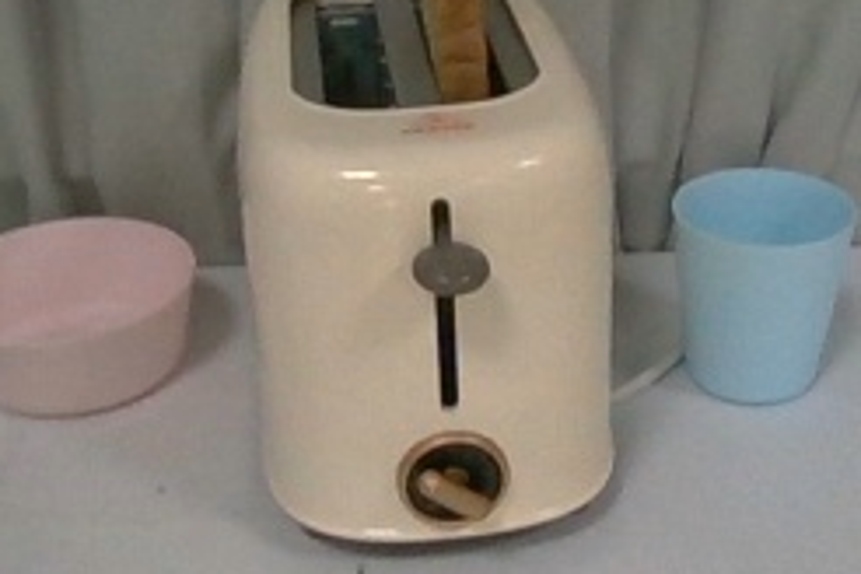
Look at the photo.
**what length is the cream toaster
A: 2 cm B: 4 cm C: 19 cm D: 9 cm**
C

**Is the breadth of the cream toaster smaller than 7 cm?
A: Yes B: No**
B

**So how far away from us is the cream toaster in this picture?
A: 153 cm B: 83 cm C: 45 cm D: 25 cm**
C

